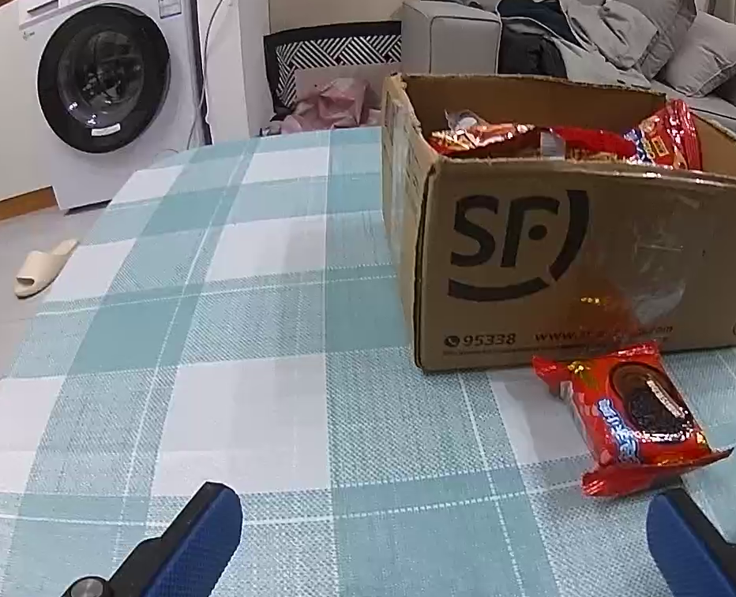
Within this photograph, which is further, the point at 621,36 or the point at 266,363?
the point at 621,36

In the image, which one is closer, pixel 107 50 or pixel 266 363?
pixel 266 363

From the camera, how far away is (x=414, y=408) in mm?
249

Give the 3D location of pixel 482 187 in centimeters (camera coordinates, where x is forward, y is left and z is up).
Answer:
(19.4, -4.6, 4.7)

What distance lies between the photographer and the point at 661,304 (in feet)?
0.775

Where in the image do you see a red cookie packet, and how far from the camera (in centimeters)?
[630,416], 19.2 centimeters

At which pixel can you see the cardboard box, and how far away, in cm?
(582, 248), 21.3 cm

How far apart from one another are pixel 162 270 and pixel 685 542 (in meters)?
0.381

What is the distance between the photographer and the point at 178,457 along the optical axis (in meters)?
0.228

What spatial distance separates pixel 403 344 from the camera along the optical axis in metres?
0.288

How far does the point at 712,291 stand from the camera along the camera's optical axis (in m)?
0.231

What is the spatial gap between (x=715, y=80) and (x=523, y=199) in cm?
214.5

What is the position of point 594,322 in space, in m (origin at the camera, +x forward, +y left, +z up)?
(0.244, -0.122, -0.011)

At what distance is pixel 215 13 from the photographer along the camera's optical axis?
56.68 inches

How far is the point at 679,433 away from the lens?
0.596 ft

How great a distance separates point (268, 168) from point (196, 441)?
360mm

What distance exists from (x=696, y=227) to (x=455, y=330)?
0.138 meters

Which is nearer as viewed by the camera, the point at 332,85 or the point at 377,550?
the point at 377,550

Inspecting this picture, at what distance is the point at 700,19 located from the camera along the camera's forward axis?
1.535m
